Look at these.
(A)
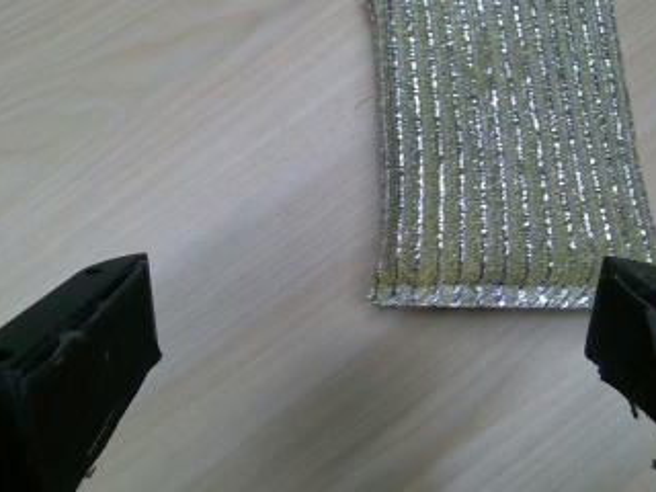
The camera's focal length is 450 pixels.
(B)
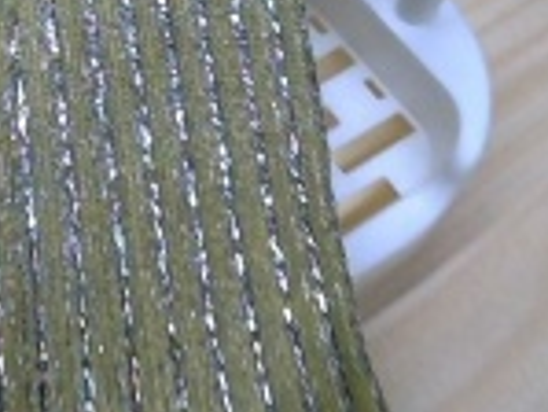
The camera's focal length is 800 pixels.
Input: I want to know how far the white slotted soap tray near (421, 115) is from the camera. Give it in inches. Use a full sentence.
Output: In camera coordinates, the white slotted soap tray near (421, 115) has a depth of 6.2 inches.
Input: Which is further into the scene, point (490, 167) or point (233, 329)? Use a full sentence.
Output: Of point (490, 167) and point (233, 329), the more remote from the camera is point (490, 167).
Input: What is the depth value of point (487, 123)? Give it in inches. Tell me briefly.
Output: The camera is separated from point (487, 123) by 5.7 inches.
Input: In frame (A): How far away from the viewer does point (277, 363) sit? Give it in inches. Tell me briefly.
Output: Point (277, 363) sits 5.7 inches from the camera.
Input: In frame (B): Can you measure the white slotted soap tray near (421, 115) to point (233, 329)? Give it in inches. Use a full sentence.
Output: The straight-line distance between the white slotted soap tray near (421, 115) and point (233, 329) is 2.3 inches.
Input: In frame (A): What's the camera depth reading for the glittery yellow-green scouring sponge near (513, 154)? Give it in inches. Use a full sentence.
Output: The picture puts the glittery yellow-green scouring sponge near (513, 154) at a depth of 5.8 inches.
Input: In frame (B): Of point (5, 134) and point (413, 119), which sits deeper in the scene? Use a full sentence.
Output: Comparing how far point (5, 134) and point (413, 119) are from the camera, the farther is point (413, 119).
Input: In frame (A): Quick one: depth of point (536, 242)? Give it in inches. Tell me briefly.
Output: Looking through the camera, point (536, 242) is about 5.4 inches away.
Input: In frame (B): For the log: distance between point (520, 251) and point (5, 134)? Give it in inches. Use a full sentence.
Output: Measured in 3D, the distance from point (520, 251) to point (5, 134) is 4.1 inches.
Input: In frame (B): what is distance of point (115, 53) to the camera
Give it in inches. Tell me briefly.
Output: In camera coordinates, point (115, 53) has a depth of 5.1 inches.
